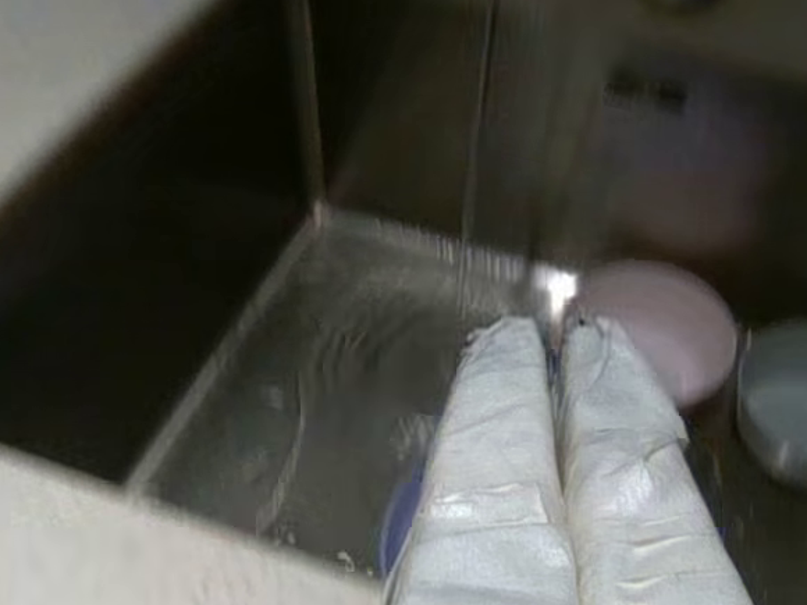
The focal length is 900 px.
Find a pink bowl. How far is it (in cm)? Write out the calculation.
Position in the image: (674, 323)
Opposite edges: (612, 263), (727, 379)
Apparent span = sqrt((727 - 612)^2 + (379 - 263)^2) = 163 px
Real span ≈ 11.9 cm
Distance from the camera = focal length * real span / apparent span = 900 * 11.9 / 163 = 65.7 cm
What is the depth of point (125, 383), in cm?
55.0
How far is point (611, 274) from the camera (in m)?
0.663
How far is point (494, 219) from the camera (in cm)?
68.2
